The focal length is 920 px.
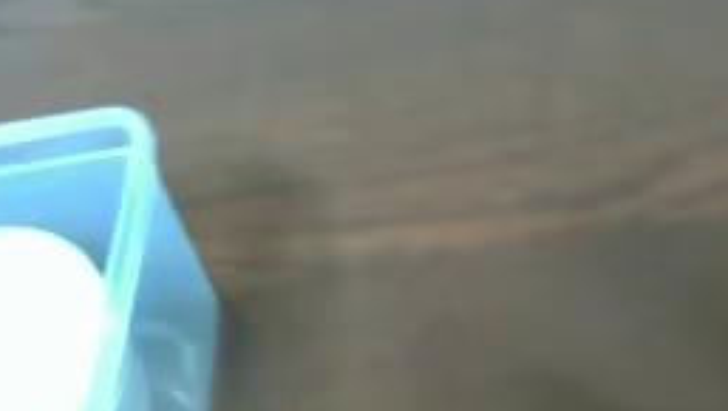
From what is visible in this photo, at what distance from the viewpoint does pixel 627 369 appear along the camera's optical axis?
32.2cm

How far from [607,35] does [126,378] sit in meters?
0.278

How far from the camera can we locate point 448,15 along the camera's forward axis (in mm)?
485

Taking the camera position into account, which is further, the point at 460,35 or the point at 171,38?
the point at 171,38

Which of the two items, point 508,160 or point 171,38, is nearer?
point 508,160

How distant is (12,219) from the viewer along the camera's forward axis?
352mm

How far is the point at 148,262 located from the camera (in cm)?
32.6

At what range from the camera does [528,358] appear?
337mm

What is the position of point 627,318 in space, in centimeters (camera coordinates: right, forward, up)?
(9.9, 33.6, -4.3)

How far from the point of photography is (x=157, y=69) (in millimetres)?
515

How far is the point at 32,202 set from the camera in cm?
34.6

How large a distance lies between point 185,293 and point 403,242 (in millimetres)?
92

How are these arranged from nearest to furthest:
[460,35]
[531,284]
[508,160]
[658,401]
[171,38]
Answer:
[658,401], [531,284], [508,160], [460,35], [171,38]

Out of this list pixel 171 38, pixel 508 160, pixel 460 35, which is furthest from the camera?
pixel 171 38

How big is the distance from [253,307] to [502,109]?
146 millimetres

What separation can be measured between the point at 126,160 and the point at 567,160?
18.4 cm

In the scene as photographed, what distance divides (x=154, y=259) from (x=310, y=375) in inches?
2.93

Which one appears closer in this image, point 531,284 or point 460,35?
point 531,284

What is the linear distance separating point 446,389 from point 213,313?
10.4 cm

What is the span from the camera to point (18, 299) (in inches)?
13.88

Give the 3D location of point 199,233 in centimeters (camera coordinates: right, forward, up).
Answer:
(-7.2, 42.4, -1.3)

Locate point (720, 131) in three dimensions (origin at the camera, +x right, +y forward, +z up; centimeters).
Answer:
(15.5, 38.3, 3.2)

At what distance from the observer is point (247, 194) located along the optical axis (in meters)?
0.433
